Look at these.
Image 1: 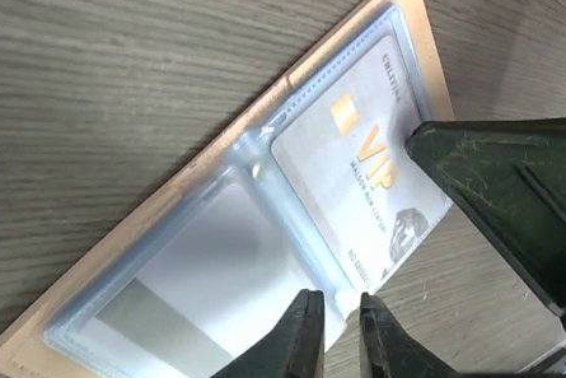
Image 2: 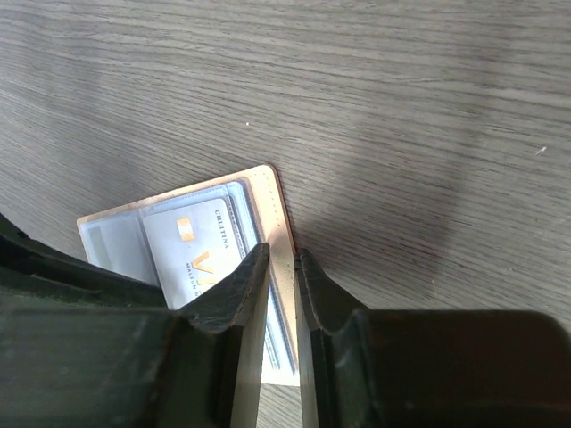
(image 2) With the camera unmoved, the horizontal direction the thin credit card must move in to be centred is right.
